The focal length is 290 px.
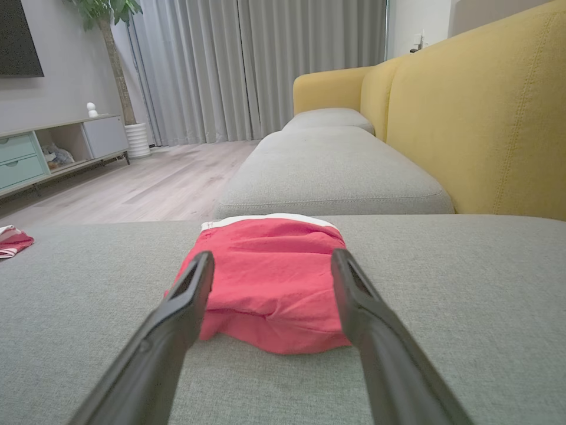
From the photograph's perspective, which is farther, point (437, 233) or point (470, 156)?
point (470, 156)

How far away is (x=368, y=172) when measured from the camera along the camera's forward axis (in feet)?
2.40

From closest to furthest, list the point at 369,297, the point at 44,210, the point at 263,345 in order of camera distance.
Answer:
the point at 369,297 < the point at 263,345 < the point at 44,210

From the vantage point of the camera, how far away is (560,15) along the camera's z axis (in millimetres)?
476

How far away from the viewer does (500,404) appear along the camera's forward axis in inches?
6.91

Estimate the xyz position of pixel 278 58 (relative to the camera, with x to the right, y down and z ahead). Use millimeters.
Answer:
(-56, -1772, 3488)

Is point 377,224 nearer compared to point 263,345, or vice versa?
point 263,345

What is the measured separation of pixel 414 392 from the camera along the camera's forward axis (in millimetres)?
57

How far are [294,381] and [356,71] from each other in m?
2.91

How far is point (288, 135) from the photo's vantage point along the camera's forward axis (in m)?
1.34

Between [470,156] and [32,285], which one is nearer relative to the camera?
[32,285]

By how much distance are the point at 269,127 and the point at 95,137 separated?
6.497 ft

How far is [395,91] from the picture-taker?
141.8 cm

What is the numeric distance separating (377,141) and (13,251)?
3.543ft

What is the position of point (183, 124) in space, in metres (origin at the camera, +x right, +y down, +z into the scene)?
(-1.329, -1.166, 3.894)

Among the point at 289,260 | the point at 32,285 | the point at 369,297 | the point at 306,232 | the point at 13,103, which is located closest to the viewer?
the point at 369,297

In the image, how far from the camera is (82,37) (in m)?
2.87

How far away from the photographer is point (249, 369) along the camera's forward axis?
0.674ft

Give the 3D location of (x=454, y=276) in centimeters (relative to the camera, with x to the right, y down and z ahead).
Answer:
(17.3, 6.5, 29.4)

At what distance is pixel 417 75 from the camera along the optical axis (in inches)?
41.99

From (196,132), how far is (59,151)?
1.77m

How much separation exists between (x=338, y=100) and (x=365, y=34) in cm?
113.1

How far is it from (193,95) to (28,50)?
5.787ft
